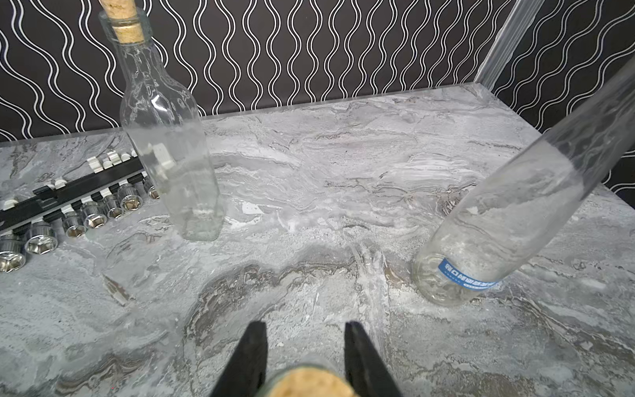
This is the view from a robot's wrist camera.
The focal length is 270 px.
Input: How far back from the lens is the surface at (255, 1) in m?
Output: about 0.442 metres
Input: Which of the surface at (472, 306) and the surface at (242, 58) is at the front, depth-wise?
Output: the surface at (472, 306)
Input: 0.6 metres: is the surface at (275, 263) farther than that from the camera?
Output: no
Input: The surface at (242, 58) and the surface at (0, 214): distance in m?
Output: about 0.420 metres
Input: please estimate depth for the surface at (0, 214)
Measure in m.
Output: about 0.339 metres
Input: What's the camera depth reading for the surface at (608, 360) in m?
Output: about 0.331 metres
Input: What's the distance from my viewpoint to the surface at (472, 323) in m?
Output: about 0.341 metres
